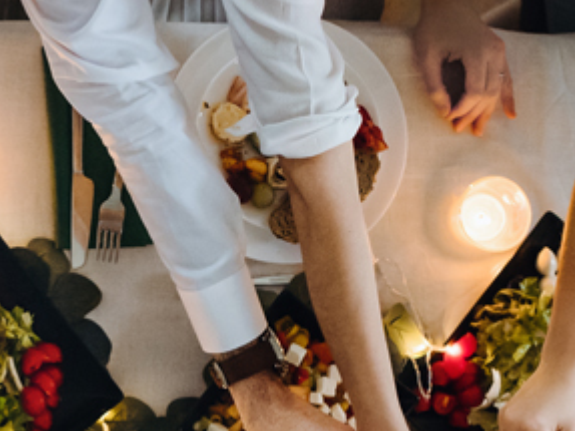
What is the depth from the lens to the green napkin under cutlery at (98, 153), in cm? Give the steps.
Edges: (42, 49), (139, 246)
Physical size across the line of sight: about 34.3 cm
Size in pixels = sqrt((139 - 42)^2 + (246 - 49)^2) = 220 px
Focal length: about 900 px
Depth = focal length * physical size / size in pixels = 900 * 34.3 / 220 = 140.3 cm
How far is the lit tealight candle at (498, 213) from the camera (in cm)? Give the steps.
Edges: (493, 175), (493, 251)
Physical size across the line of sight: about 12.0 cm
Size in pixels = 251 - 175 = 76 px
Depth = focal length * physical size / size in pixels = 900 * 12.0 / 76 = 142.1 cm
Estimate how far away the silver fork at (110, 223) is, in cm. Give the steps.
Edges: (117, 174), (105, 262)
Physical size across the line of sight: about 13.8 cm
Size in pixels = sqrt((117 - 105)^2 + (262 - 174)^2) = 89 px
Depth = focal length * physical size / size in pixels = 900 * 13.8 / 89 = 139.6 cm
